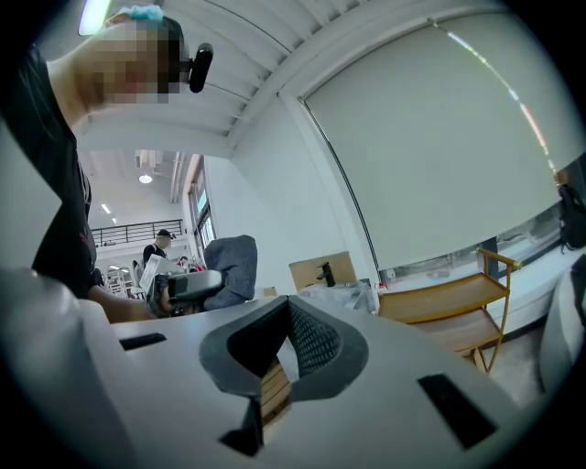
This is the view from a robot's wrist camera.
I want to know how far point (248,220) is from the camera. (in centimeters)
175cm

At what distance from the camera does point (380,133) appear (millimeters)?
832mm

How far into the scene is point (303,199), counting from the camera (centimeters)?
114cm

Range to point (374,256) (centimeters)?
99cm

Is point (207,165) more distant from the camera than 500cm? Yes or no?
no

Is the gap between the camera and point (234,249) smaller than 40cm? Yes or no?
yes

